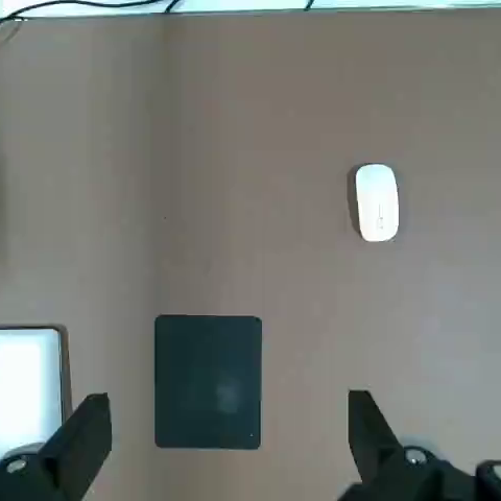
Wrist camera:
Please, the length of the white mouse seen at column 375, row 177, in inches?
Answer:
4.4
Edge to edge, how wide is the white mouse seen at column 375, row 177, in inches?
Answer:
2.4
